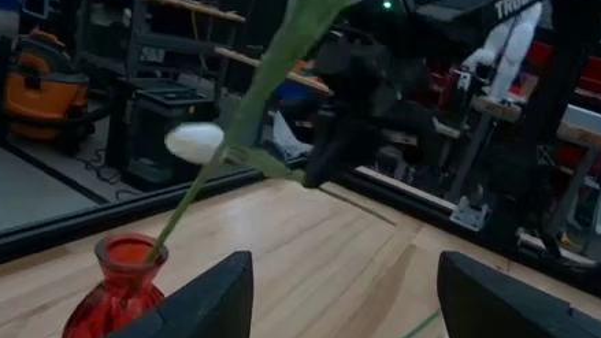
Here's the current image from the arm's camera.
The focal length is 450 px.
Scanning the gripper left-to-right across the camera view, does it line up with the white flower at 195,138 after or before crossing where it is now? Before.
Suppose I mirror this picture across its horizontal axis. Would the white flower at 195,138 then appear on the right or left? Left.
